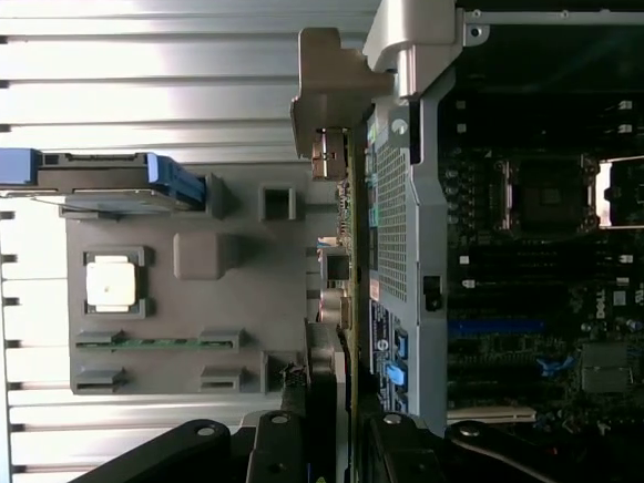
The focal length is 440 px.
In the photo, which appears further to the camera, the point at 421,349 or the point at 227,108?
the point at 227,108

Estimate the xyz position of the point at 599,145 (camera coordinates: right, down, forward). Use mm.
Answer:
(252, -87, 403)

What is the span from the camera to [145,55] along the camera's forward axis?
0.401 m

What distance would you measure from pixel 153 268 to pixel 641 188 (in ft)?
1.492

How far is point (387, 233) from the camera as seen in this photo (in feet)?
1.065

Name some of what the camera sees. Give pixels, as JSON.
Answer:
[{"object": "gpu", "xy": [334, 267]}]

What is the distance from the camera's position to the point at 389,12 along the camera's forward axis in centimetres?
25.0

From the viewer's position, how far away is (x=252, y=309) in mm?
402

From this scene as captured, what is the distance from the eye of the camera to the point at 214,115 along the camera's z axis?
0.404 metres

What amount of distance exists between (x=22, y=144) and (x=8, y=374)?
21.7 centimetres

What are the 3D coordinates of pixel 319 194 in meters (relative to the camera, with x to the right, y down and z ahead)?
(-0.002, -0.044, 0.409)

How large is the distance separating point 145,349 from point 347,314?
0.281m

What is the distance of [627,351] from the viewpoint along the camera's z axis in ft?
1.334

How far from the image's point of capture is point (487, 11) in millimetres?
247

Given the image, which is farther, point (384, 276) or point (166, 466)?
point (384, 276)

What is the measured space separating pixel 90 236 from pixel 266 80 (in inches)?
8.53

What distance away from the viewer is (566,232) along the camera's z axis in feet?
1.319

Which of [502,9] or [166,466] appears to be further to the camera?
[502,9]
